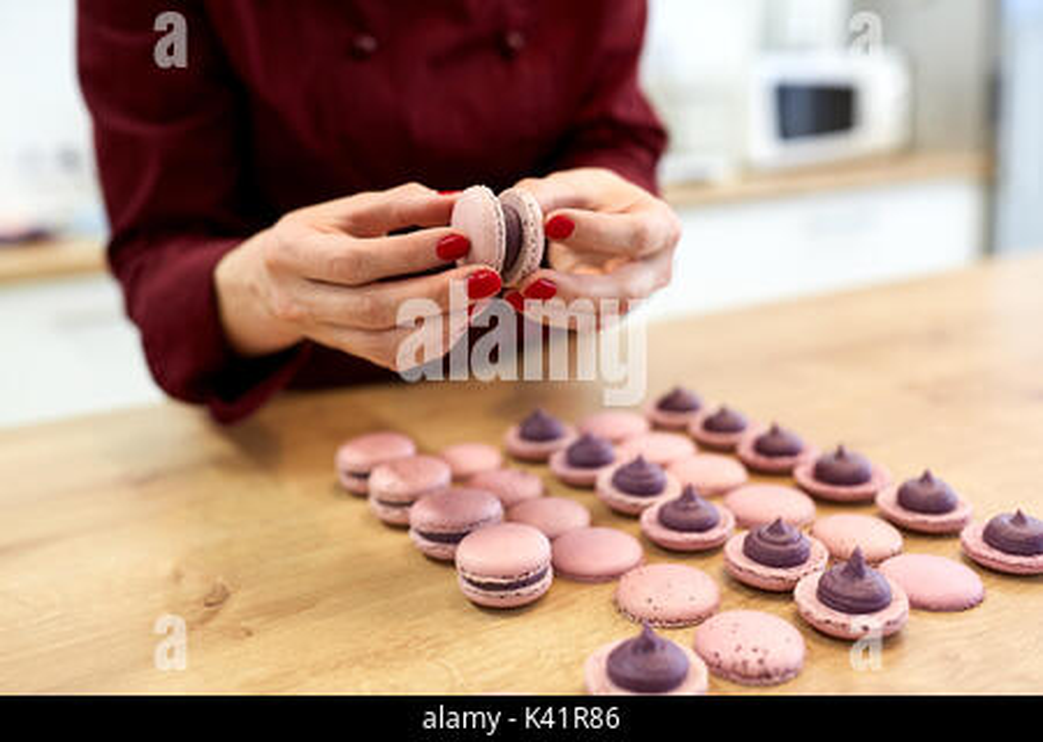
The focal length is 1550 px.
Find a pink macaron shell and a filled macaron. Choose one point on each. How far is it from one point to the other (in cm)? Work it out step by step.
Pink macaron shell: at (610, 689), depth ≈ 56.9 cm
Filled macaron: at (645, 668), depth ≈ 56.7 cm
Gap across the image ≈ 1.5 cm
Depth gap = 56.9 − 56.7 = 0.2 cm
Straight-line distance = √(gap across the image² + depth gap²) = √(1.5² + 0.2²) = 1.5 cm
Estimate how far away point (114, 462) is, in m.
0.794
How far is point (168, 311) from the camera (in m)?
0.790
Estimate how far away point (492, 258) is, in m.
0.652
